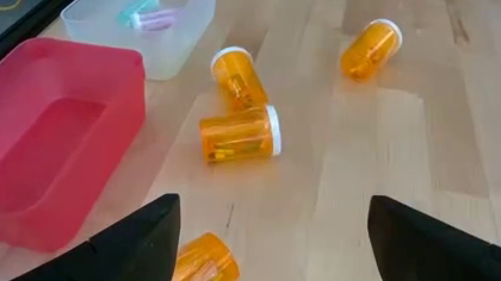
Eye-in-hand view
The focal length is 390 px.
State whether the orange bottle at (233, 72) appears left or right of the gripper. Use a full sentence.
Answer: From the hand's current position, the orange bottle at (233, 72) is to the left.
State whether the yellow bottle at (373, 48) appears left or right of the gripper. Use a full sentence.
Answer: From the hand's current position, the yellow bottle at (373, 48) is to the right.
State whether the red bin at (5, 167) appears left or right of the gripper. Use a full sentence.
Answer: From the hand's current position, the red bin at (5, 167) is to the left.
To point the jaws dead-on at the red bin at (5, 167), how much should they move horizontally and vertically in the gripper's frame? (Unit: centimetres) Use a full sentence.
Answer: The in-plane displacement from the gripper axis to the red bin at (5, 167) amounts to 22.5 centimetres left and 7.8 centimetres down.
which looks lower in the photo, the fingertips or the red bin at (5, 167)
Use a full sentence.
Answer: The fingertips are lower in the photo.
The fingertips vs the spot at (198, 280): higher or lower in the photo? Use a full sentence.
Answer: The fingertips are higher in the photo.
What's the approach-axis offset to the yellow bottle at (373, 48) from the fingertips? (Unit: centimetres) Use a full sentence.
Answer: Ignoring sideways offset, the yellow bottle at (373, 48) is ahead of the fingertips along the approach axis by 35.1 centimetres.
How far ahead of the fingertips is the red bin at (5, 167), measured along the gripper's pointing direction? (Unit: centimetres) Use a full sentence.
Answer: The forward offset of the red bin at (5, 167) from the gripper's fingertips along the gripper's pointing direction is 22.9 centimetres.
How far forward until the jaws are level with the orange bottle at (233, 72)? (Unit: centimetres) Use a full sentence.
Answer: Depth-wise, along the approach, the orange bottle at (233, 72) lies in front of the fingers by 30.4 centimetres.
